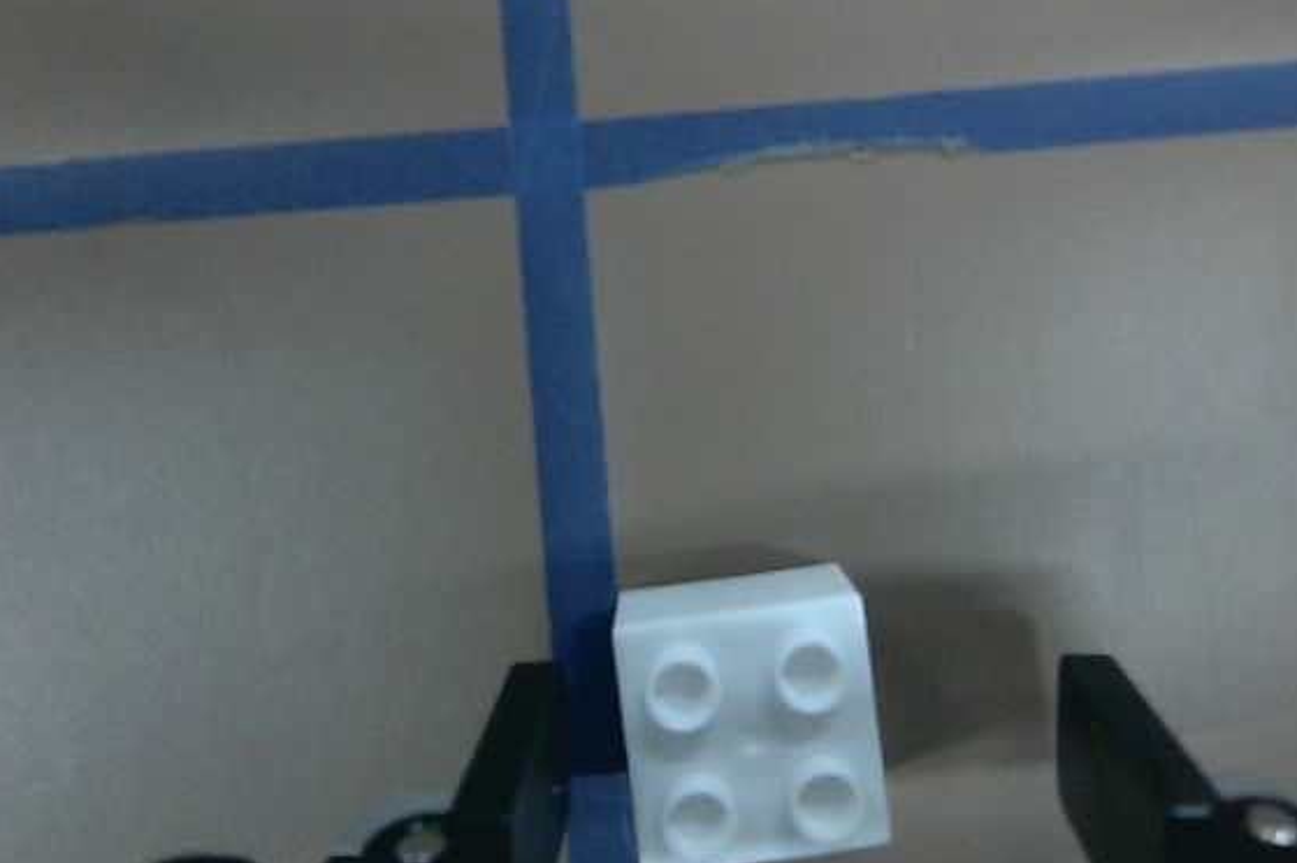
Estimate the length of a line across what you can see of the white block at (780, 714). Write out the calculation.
Actual size ≈ 3.3 cm
Edge pixels: (624, 734), (873, 703)
Size in pixels = √((873 − 624)² + (734 − 703)²) = 251 px
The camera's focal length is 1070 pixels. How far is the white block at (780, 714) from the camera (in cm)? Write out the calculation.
Distance = focal length × actual size / size in pixels = 1070 × 3.3 / 251 = 14.1 cm
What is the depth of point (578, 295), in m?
0.161
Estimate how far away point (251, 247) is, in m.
0.162
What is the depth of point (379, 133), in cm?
16.2
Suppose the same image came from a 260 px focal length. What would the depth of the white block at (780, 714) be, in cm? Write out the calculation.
Distance = focal length × actual size / size in pixels = 260 × 3.3 / 251 = 3.4 cm
